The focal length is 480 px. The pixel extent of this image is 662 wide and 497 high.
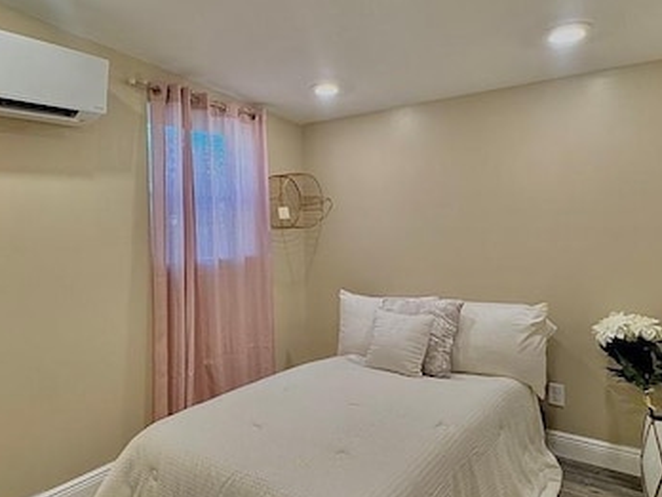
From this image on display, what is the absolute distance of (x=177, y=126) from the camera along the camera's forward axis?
2523 mm

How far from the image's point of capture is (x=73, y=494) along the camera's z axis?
211 centimetres

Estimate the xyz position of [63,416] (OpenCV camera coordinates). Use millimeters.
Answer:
(-1259, 782, 2057)

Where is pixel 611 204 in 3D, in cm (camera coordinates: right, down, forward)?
(145, -24, 285)

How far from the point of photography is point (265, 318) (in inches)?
125

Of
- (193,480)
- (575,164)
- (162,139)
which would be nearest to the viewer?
(193,480)

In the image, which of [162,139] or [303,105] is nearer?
[162,139]

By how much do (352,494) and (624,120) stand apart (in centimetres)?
245

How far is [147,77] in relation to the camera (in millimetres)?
2429

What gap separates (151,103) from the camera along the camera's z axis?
2.40 metres

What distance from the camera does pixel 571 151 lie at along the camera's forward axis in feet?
9.65

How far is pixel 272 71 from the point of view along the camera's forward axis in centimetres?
261

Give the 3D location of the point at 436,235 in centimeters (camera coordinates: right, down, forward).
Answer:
(65, -9, 331)

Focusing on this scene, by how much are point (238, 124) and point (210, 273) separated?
978mm

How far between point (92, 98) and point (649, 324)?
2.78 metres

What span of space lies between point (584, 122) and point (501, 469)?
1.92 m

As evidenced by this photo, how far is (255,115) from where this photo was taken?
10.3 feet

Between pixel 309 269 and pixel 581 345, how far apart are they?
5.95 feet

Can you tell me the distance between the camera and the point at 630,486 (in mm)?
2706

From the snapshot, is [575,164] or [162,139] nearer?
[162,139]

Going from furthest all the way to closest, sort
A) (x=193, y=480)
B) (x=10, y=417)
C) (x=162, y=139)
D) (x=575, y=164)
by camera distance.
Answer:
(x=575, y=164) > (x=162, y=139) > (x=10, y=417) > (x=193, y=480)

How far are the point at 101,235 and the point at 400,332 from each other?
166 cm

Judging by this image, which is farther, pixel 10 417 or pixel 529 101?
pixel 529 101
